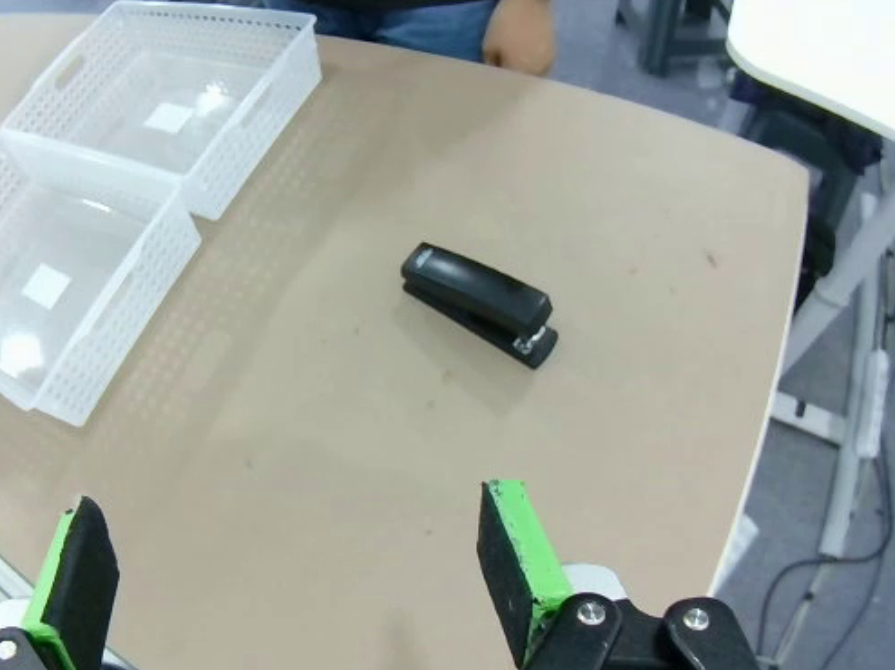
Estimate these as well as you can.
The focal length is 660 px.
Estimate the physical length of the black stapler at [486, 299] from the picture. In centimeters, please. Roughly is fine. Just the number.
12

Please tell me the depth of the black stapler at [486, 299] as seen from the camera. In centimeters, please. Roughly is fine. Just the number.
42

